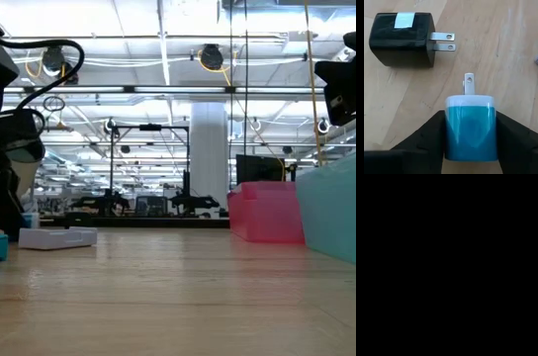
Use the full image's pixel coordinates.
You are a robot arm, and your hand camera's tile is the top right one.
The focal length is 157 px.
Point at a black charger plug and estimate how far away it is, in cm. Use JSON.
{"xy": [403, 38], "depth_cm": 9.6}
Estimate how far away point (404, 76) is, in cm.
12.3
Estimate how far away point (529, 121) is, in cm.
10.9
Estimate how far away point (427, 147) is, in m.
0.060
